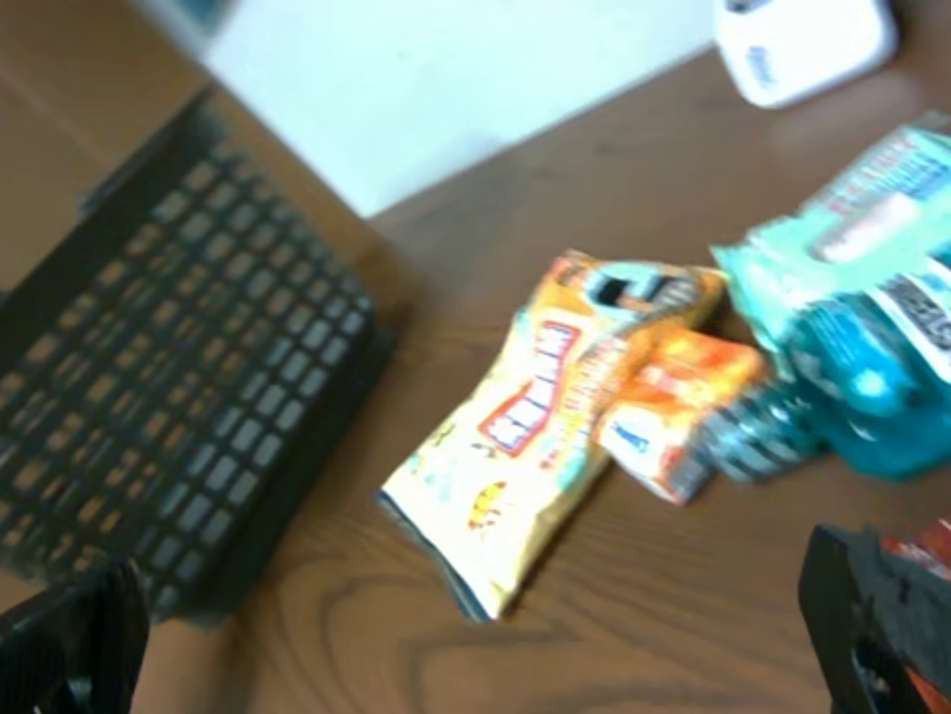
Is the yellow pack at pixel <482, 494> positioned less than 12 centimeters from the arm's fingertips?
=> nope
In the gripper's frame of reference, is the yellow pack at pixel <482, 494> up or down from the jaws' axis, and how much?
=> down by 13.7 centimeters
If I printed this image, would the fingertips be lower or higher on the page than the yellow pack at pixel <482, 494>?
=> lower
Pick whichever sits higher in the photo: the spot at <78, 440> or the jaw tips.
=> the spot at <78, 440>
